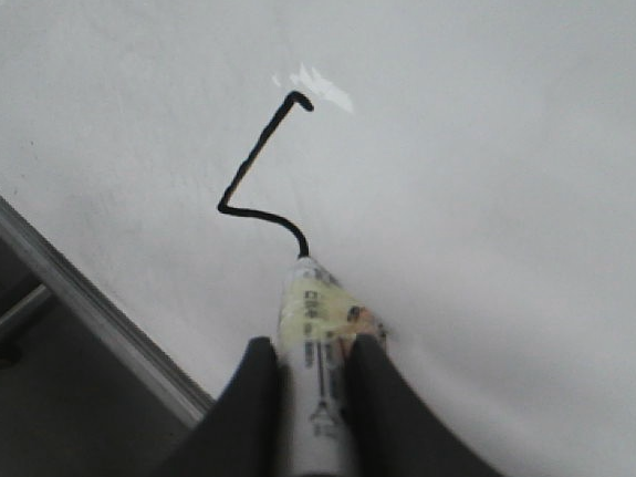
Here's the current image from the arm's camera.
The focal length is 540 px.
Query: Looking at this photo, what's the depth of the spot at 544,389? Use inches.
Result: 6.4 in
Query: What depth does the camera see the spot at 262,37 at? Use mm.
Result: 199 mm
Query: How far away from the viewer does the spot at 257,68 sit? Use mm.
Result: 202 mm
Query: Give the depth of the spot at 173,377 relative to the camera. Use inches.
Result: 9.6 in
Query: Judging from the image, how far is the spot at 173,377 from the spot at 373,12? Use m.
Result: 0.173 m
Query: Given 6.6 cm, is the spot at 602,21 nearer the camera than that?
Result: No
